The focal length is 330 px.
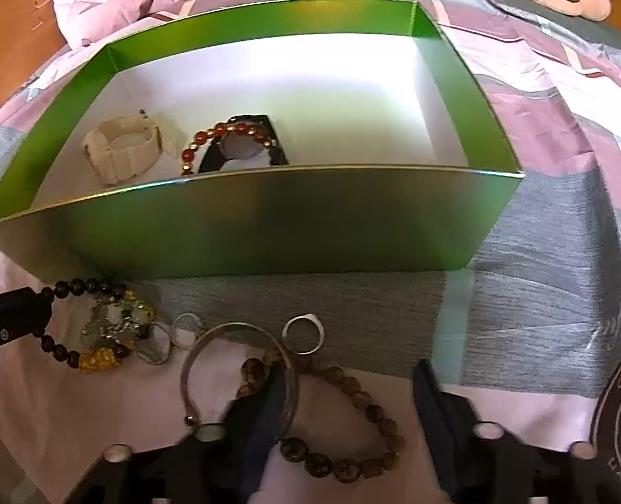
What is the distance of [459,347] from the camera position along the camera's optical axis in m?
0.14

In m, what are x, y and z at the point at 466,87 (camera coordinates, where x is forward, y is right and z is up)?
(0.136, 0.073, 0.083)

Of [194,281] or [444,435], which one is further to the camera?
[194,281]

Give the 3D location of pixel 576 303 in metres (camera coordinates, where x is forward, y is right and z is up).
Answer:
(0.138, 0.146, -0.025)

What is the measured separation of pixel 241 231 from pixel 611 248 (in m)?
0.20

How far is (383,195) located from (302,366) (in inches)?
3.18

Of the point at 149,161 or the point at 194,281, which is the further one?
the point at 149,161

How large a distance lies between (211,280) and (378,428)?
10.7 cm

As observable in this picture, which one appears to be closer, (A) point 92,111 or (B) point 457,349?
(B) point 457,349

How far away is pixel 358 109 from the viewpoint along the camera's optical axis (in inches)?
8.90

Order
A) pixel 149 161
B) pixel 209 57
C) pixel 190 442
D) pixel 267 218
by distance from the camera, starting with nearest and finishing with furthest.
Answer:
pixel 190 442 < pixel 267 218 < pixel 149 161 < pixel 209 57

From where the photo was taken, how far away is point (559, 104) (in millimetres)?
210

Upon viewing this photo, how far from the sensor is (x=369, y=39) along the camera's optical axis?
23.0 centimetres

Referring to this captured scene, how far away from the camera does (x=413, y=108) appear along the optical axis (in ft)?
0.74

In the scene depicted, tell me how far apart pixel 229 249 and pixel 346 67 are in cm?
20.3

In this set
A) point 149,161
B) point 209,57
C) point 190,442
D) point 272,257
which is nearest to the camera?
point 190,442

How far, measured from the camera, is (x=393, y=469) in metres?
0.11

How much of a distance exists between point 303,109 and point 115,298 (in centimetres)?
17.8

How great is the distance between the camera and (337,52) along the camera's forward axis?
24.2 centimetres

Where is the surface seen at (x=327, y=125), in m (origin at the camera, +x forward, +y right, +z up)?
(0.219, 0.010, 0.088)

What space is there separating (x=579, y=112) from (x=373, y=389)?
0.34 meters

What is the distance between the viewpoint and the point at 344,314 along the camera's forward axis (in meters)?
0.15

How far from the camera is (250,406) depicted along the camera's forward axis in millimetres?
88
